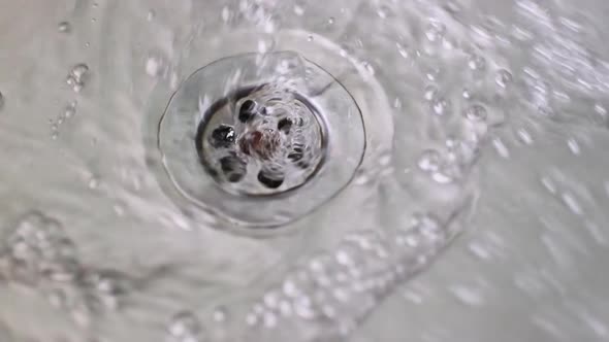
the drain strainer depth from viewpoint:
32.6 centimeters.
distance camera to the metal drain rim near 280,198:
31.7 centimeters.
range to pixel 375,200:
31.3 centimeters.
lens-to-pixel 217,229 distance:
31.0 centimeters.
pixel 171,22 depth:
33.3 centimeters.
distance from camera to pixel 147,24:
33.2 centimeters.
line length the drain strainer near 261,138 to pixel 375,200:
4.3 centimeters.
